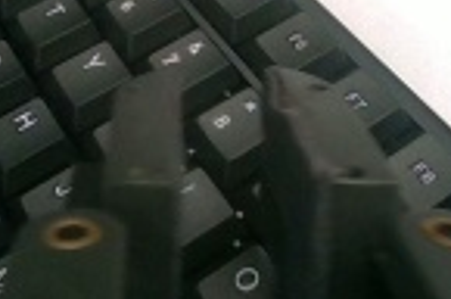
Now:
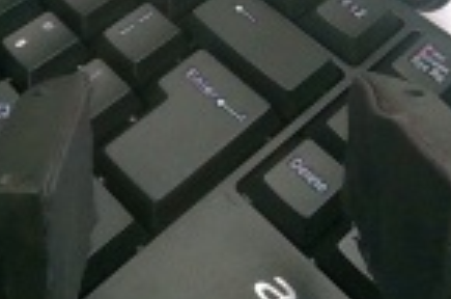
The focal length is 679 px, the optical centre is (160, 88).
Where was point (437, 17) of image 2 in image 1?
out of view
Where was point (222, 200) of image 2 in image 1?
out of view
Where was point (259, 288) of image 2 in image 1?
out of view
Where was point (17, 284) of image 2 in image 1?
on the gripper
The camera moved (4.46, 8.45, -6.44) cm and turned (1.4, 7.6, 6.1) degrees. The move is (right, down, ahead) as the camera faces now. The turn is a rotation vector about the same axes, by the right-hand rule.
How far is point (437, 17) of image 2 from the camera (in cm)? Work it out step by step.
Match in image 1: out of view, so can't triangulate
Depth by eye ≈ 18.8 cm
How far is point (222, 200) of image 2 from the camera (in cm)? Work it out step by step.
Match in image 1: out of view, so can't triangulate
Depth by eye ≈ 13.5 cm
